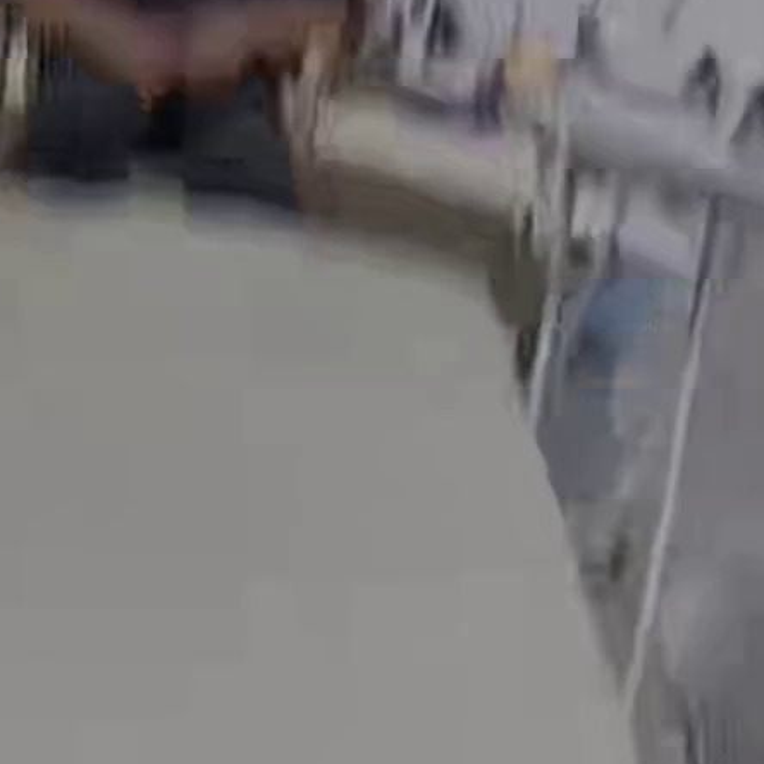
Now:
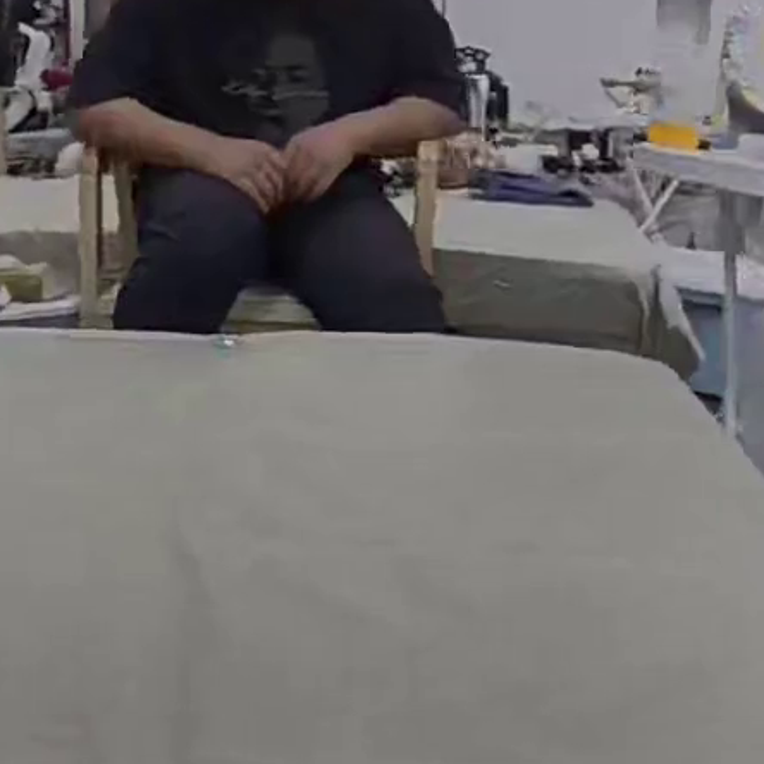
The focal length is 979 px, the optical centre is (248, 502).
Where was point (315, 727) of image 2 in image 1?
[28, 526]
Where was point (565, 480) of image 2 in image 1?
[330, 370]
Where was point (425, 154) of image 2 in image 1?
[312, 60]
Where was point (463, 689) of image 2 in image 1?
[158, 515]
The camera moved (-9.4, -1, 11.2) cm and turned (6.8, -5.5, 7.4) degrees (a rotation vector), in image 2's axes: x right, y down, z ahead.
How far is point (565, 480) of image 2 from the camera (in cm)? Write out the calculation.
In image 1: (330, 370)
Lens distortion: too large to triangulate
Depth ≈ 68.9 cm
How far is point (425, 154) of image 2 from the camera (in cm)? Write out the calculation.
In image 1: (312, 60)
Lens distortion: too large to triangulate
Depth ≈ 139.8 cm
